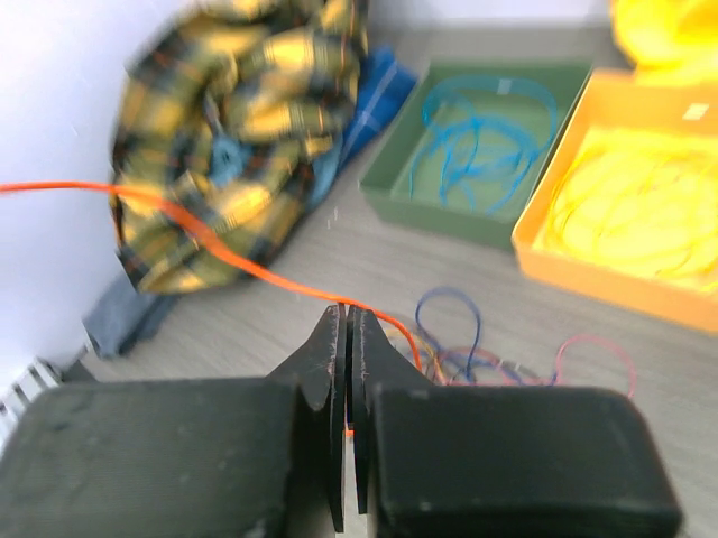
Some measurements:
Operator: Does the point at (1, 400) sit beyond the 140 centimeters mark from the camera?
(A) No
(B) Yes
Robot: A
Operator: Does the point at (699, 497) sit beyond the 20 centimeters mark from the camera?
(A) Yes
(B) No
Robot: A
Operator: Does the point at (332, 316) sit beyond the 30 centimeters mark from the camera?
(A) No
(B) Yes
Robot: A
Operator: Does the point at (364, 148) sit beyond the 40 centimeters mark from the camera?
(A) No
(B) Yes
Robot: B
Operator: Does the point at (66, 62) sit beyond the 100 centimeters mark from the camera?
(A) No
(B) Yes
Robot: A
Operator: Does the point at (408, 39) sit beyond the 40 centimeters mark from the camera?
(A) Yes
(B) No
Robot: A
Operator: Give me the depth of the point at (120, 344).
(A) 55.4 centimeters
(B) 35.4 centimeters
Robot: A
